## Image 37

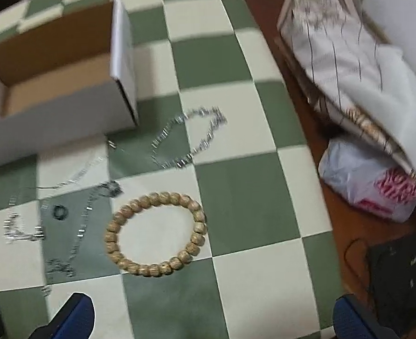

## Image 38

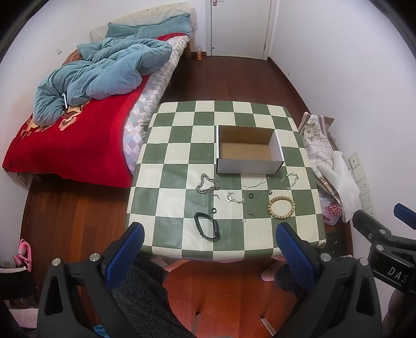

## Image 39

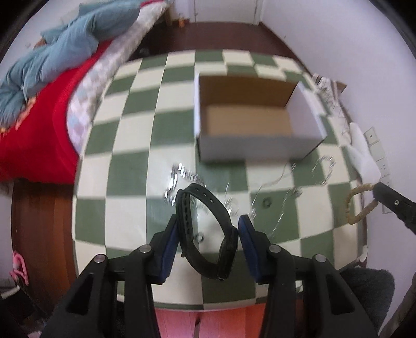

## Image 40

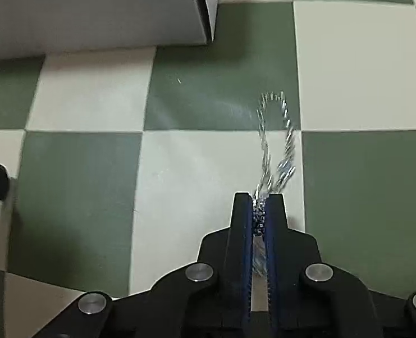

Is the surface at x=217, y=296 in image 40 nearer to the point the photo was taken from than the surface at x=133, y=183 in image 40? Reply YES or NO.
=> YES
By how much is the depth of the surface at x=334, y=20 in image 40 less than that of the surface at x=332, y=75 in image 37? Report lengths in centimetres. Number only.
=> 43.6
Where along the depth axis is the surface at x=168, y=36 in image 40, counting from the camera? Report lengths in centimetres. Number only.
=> 17.2
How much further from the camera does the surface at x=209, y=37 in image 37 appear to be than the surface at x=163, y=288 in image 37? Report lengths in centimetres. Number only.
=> 9.9
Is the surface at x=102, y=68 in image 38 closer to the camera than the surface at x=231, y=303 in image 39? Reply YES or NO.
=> NO
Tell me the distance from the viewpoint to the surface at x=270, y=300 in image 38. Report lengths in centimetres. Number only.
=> 60.0
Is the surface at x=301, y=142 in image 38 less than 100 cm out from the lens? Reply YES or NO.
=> YES
